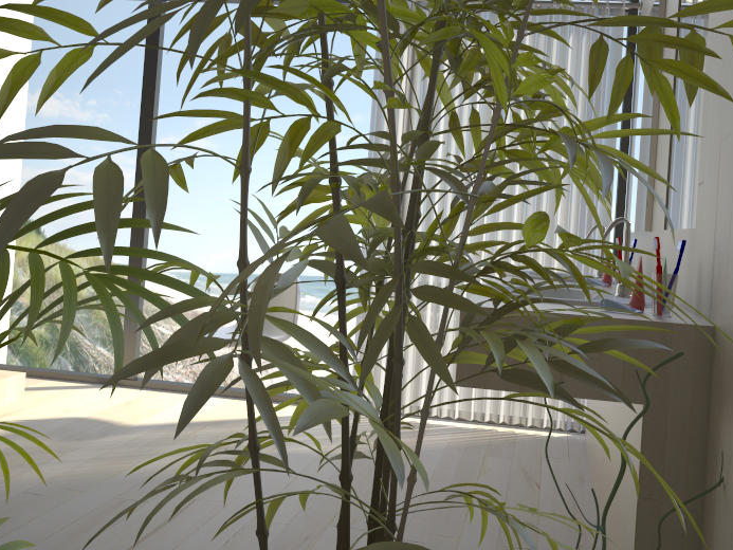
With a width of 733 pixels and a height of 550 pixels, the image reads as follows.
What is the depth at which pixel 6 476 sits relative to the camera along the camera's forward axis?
137cm

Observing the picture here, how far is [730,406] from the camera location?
173 cm

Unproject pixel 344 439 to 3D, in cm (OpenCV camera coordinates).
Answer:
(-2, 17, 98)

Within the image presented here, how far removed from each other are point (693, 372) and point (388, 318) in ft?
4.35

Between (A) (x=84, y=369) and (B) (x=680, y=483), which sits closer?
(B) (x=680, y=483)

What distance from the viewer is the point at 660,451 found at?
1966 millimetres

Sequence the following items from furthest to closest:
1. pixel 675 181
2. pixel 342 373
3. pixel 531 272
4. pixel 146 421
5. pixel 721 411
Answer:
pixel 146 421, pixel 531 272, pixel 675 181, pixel 721 411, pixel 342 373

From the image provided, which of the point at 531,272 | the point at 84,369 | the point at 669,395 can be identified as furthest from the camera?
the point at 84,369

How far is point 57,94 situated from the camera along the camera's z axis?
46.1 ft

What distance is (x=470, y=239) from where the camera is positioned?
4539mm

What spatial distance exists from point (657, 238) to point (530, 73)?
0.95 meters

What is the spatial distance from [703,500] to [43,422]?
2966 millimetres

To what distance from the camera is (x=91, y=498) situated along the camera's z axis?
308cm

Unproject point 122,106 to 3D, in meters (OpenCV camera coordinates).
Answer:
(-3.77, -2.61, 14.47)

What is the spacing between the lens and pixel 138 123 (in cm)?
1459

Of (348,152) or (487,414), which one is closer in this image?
(487,414)

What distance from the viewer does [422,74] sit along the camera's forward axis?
4.57 m

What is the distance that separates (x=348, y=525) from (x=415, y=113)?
372 centimetres

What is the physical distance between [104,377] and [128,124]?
10.2 meters

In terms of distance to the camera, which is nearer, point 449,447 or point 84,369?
point 449,447

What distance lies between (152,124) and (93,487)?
2284mm

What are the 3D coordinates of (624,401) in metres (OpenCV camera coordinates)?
(0.23, 0.11, 0.85)

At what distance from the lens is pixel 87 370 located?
14613 mm
